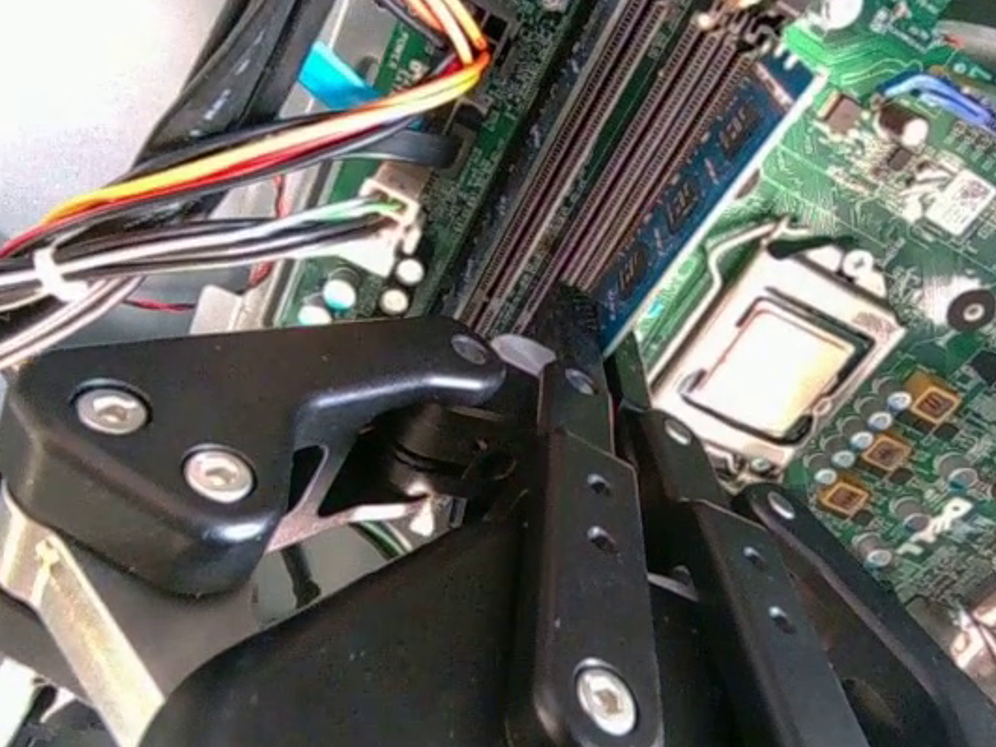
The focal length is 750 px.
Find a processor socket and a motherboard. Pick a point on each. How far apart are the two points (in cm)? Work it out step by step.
Processor socket: at (776, 351), depth ≈ 18.8 cm
Motherboard: at (867, 375), depth ≈ 19.3 cm
Offset across the image ≈ 2.7 cm
Depth offset = 19.3 - 18.8 = 0.5 cm
Total distance = sqrt(offset across the image^2 + depth offset^2) = sqrt(2.7^2 + 0.5^2) = 2.7 cm
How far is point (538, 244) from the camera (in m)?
0.17
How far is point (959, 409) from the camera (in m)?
0.20
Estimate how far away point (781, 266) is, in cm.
17.7
